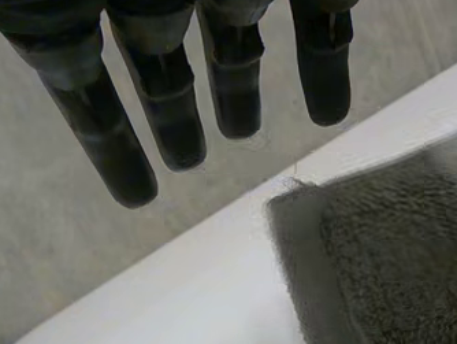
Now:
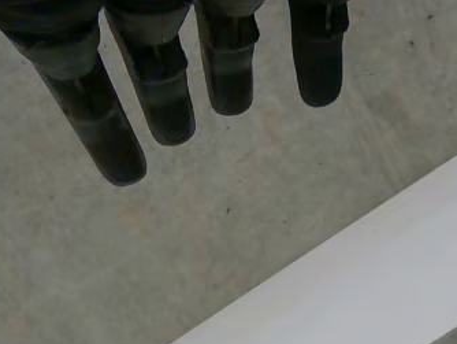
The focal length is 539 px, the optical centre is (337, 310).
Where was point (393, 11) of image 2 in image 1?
out of view
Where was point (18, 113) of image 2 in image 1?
out of view
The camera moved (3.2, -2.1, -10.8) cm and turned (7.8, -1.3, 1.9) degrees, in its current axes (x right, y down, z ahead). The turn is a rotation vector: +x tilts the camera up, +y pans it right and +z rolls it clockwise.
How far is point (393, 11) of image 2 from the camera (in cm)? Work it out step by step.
Match in image 1: out of view, so can't triangulate
Depth ≈ 66.0 cm
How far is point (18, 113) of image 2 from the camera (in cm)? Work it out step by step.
Match in image 1: out of view, so can't triangulate
Depth ≈ 58.2 cm
